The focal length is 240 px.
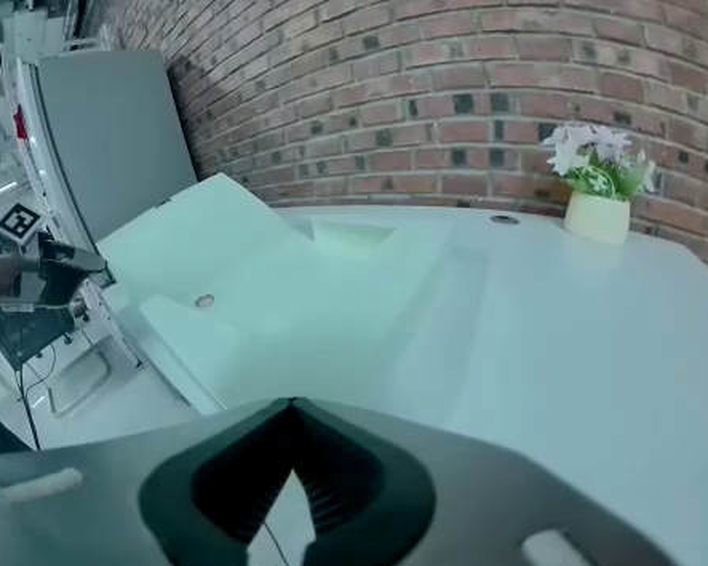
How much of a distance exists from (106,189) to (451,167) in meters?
1.03

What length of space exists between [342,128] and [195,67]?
0.69 m

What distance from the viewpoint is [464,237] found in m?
0.42

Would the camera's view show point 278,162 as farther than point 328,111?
Yes

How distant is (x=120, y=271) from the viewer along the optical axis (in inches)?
10.99

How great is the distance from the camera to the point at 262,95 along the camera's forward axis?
1.959ft

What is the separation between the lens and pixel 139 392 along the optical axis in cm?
89.9

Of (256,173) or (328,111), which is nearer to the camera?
(328,111)

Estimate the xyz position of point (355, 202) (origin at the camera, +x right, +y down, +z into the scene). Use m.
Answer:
(0.010, -0.234, 0.690)

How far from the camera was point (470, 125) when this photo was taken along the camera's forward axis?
1.563ft

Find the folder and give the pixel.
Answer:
[261, 274]

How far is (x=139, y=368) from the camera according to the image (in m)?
1.03

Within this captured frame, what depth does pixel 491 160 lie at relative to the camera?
49.9 cm

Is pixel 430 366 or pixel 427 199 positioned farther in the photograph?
pixel 427 199

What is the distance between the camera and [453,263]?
0.35 m

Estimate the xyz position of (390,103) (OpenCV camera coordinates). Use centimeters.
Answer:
(10.8, -42.4, 51.0)

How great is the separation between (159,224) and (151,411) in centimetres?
109.0

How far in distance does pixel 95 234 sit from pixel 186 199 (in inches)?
20.16
